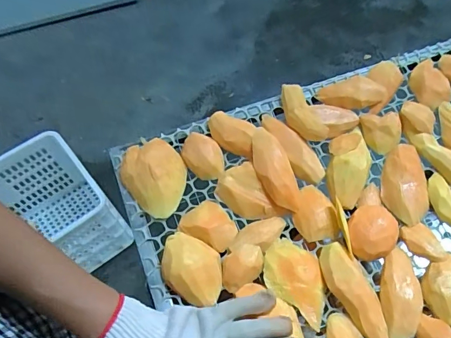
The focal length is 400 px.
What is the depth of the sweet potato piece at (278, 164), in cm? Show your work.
Opposite edges: (258, 127), (292, 212)
Physical span ≈ 11.5 cm
Span in the image = sqrt((292 - 258)^2 + (212 - 127)^2) = 92 px
Depth = focal length * physical span / span in the image = 400 * 11.5 / 92 = 50.0 cm
